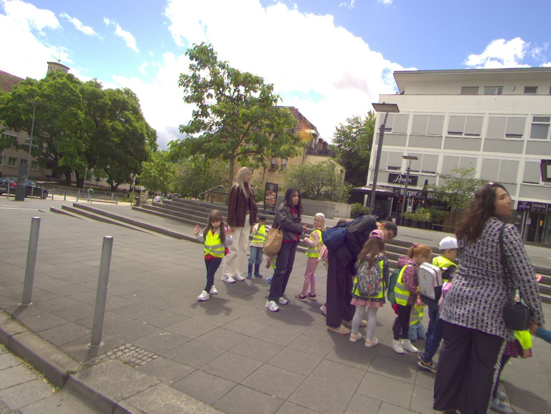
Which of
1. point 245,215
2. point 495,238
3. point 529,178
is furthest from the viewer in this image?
point 529,178

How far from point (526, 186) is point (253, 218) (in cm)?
2821

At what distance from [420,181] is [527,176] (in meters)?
7.90

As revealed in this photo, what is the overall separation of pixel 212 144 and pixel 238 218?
9204 millimetres

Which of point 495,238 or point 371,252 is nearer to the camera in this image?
point 495,238

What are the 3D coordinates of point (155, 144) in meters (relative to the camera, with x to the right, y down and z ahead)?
(-22.87, -11.51, 67.24)

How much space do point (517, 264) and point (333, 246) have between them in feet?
6.15

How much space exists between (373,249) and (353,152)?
42291 mm

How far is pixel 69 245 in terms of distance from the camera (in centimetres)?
744

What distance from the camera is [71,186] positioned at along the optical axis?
189 feet

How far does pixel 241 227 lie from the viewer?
560 centimetres

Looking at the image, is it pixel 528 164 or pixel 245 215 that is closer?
pixel 245 215

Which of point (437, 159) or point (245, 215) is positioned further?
point (437, 159)

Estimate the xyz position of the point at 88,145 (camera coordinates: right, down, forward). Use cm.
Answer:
(-3146, -999, 5980)

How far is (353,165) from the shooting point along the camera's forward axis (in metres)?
43.0

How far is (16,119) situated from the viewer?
46.1 meters

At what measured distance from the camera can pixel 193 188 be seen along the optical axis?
111ft

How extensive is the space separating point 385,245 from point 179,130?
543 inches

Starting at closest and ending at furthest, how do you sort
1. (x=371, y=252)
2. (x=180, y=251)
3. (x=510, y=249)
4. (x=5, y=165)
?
(x=510, y=249) → (x=371, y=252) → (x=180, y=251) → (x=5, y=165)

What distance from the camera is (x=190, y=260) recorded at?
7088mm

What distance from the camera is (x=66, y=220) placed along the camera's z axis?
12087 mm

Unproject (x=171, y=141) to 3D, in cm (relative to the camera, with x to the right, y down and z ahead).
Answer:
(-494, -299, 1669)

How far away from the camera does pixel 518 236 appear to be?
2.02 meters
